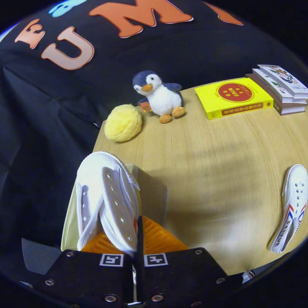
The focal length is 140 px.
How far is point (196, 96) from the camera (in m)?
0.460
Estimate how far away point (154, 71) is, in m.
0.539
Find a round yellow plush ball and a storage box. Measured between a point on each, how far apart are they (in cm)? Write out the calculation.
Round yellow plush ball: pixel (123, 123), depth ≈ 49.2 cm
Storage box: pixel (69, 223), depth ≈ 29.9 cm
Offset in the image plane ≈ 36.1 cm
Depth offset = 49.2 - 29.9 = 19.3 cm
Distance = sqrt(offset in the image plane^2 + depth offset^2) = sqrt(36.1^2 + 19.3^2) = 40.9 cm
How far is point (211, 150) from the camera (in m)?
0.346
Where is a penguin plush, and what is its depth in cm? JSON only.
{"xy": [159, 98], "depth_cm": 43.2}
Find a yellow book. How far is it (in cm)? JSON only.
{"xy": [233, 98], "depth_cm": 32.6}
